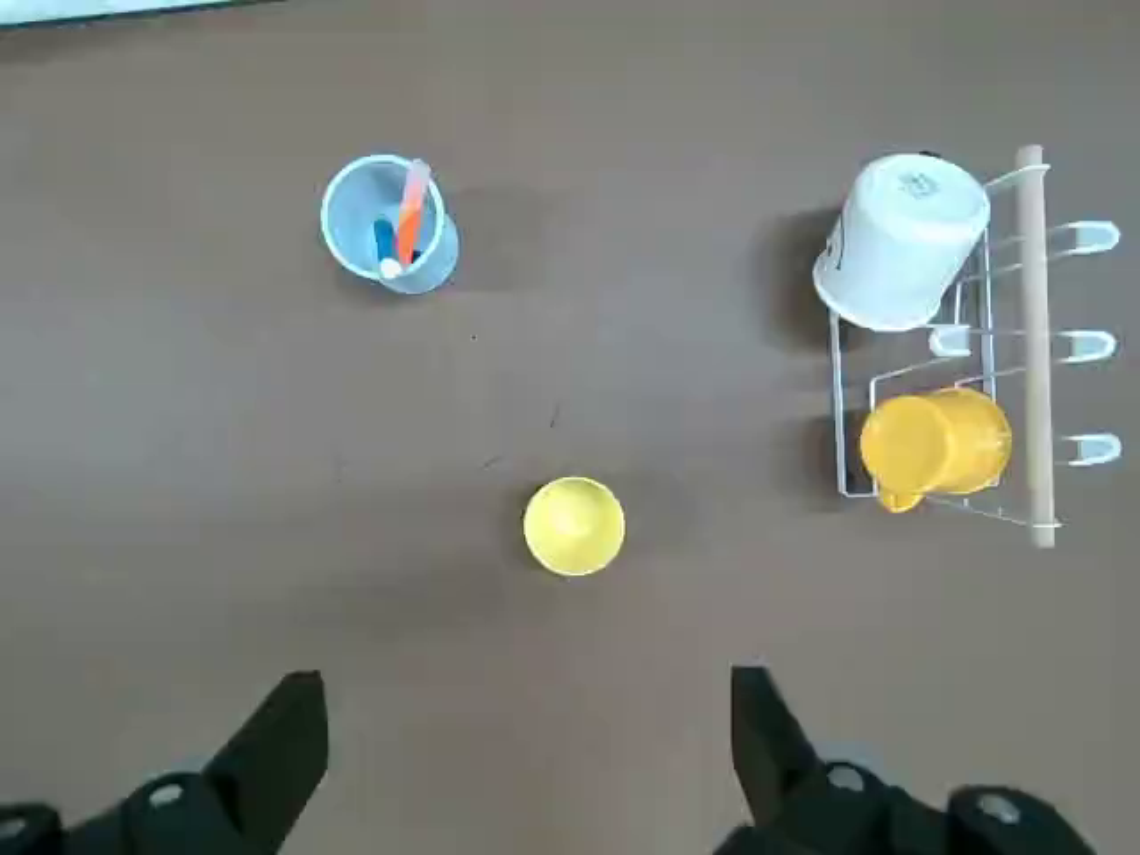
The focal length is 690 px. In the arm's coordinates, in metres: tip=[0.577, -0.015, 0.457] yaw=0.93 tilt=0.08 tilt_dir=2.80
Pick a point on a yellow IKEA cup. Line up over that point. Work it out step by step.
Yellow IKEA cup: pixel (944, 440)
Spot straight below the gripper: (576, 471)
Gap right in the picture ~ 0.238 m
Gap up in the picture ~ 0.033 m
Picture right, in the arm's axes = (cos(yaw), sin(yaw)) = (cos(0.93), sin(0.93)) = (0.598, 0.802)
Picture up, in the arm's axes = (-sin(yaw), cos(yaw)) = (-0.802, 0.598)
Move = gap right * picture right + gap up * picture up = 0.238 * (0.598, 0.802) + 0.033 * (-0.802, 0.598) = (0.116, 0.211) m
New position = tip + move = (0.577, -0.015) + (0.116, 0.211) = (0.693, 0.196) m
Length of the move = sqrt(0.116**2 + 0.211**2) = 0.241 m
Lined up already (within 0.02 m)? 0.241 >= 0.02, so no
